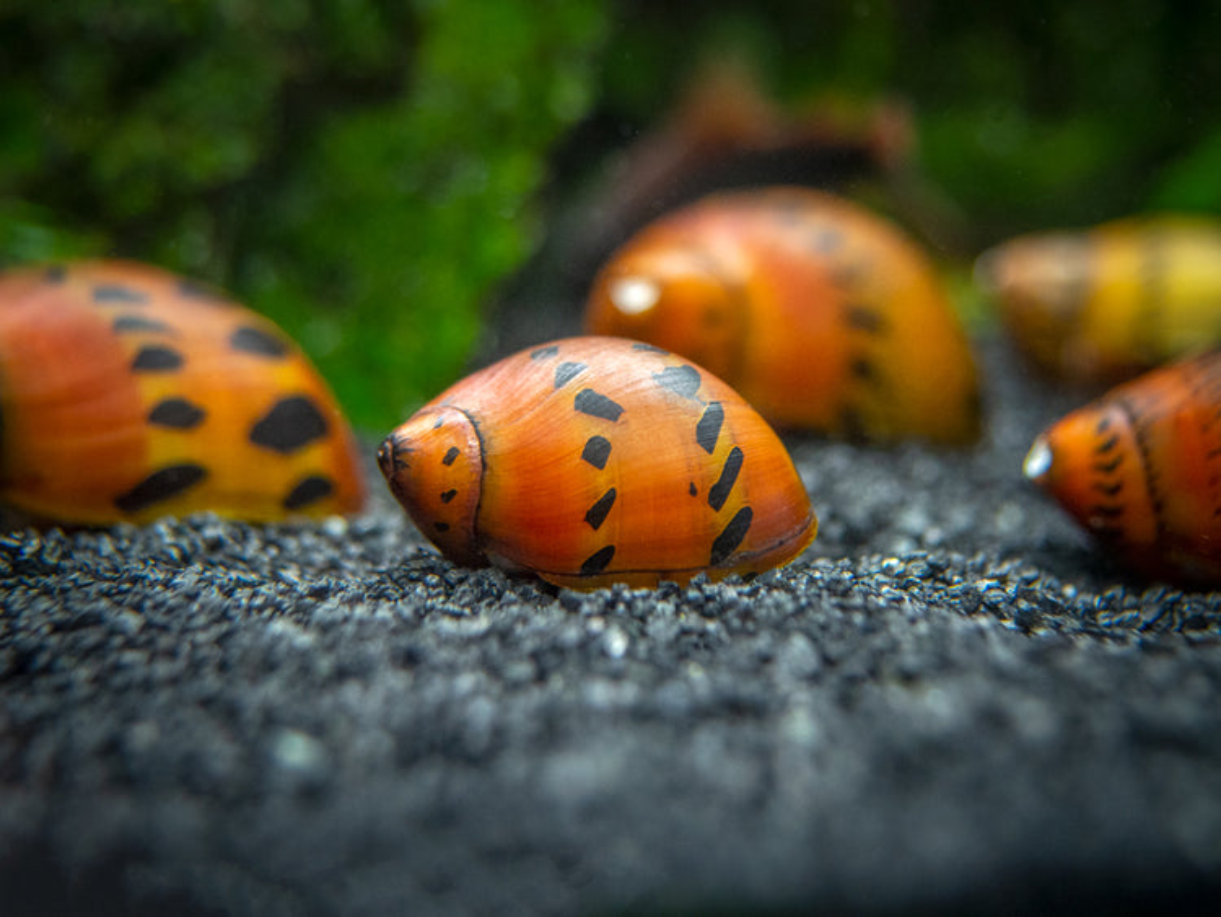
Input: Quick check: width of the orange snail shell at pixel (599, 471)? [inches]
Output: 0.5
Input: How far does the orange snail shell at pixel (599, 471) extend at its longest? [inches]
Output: 0.9
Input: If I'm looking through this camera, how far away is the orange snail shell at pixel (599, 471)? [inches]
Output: 1.9
